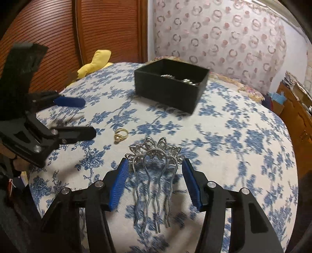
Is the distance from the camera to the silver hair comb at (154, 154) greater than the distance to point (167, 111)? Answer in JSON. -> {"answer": false}
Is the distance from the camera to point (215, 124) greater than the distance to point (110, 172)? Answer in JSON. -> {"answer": true}
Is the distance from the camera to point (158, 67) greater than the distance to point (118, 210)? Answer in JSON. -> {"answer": true}
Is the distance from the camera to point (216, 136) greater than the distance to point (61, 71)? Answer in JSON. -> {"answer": false}
